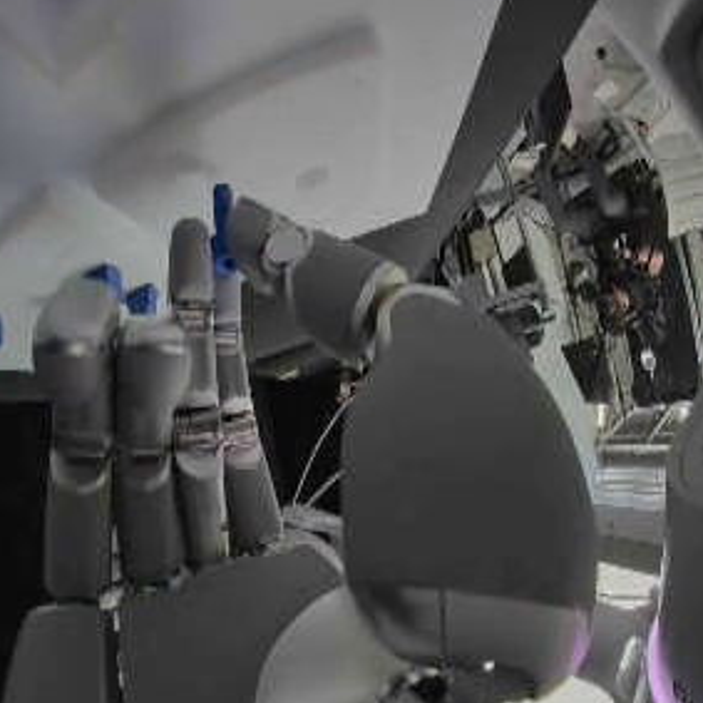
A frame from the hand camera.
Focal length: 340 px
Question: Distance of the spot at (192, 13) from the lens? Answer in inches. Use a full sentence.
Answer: The spot at (192, 13) has a depth from the camera of 2.5 in.

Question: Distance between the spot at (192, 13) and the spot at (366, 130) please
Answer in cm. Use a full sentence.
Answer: The spot at (192, 13) and the spot at (366, 130) are 8.8 cm apart.

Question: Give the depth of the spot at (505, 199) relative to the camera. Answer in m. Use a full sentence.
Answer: In camera coordinates, the spot at (505, 199) has a depth of 1.261 m.

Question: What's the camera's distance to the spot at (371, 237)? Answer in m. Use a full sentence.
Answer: From where the picture was taken, the spot at (371, 237) is about 0.267 m away.

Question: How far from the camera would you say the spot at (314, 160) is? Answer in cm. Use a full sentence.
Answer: The distance from the camera to the spot at (314, 160) is 14.1 cm.

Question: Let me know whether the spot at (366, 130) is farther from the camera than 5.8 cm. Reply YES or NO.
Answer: YES

